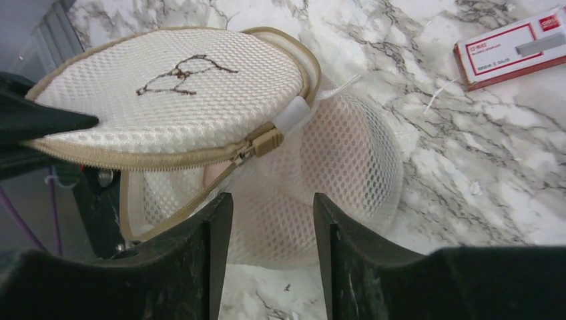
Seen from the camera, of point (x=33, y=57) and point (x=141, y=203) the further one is point (x=33, y=57).
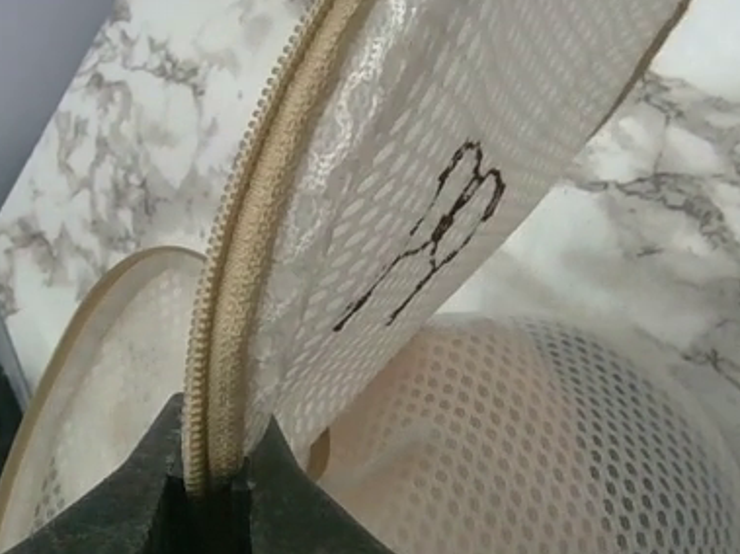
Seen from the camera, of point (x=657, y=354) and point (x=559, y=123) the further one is point (x=657, y=354).
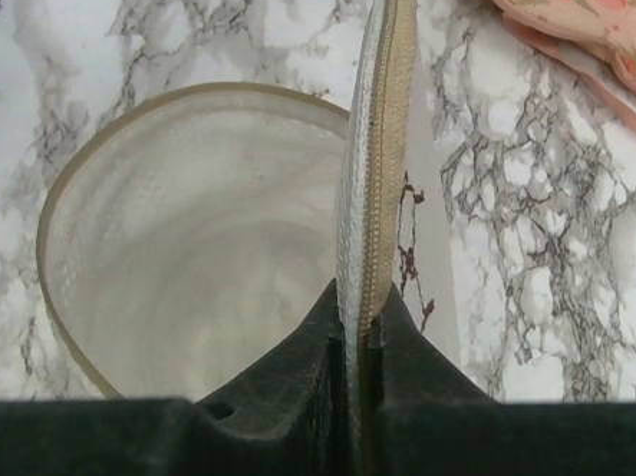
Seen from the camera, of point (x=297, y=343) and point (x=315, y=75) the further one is point (x=315, y=75).
